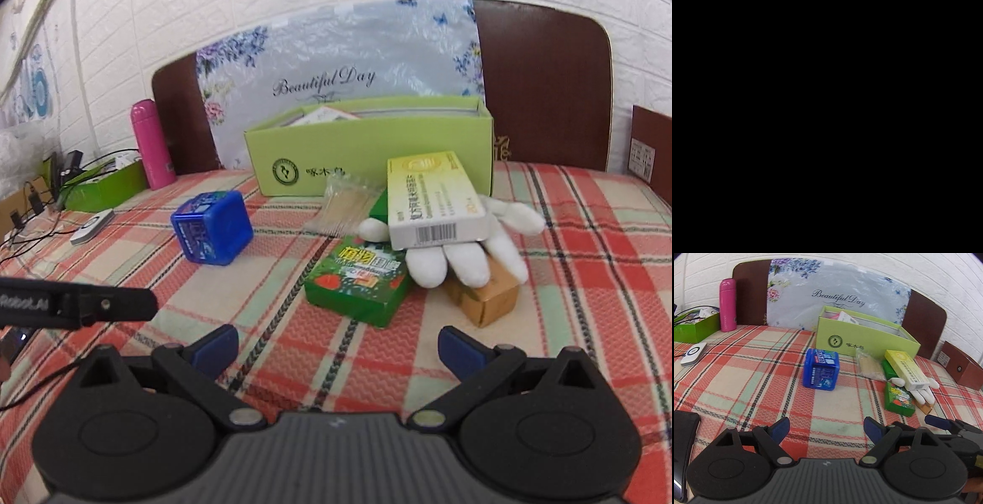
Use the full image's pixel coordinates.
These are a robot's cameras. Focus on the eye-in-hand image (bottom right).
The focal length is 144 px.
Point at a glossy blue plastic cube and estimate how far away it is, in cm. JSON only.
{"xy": [821, 369], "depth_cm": 22.4}
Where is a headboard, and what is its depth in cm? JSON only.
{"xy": [751, 291], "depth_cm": 37.9}
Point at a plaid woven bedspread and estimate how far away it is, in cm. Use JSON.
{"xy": [755, 376], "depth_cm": 24.7}
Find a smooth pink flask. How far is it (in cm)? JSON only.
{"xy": [727, 305], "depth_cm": 34.5}
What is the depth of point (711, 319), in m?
0.334
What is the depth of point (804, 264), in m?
0.329
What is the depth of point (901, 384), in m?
0.258
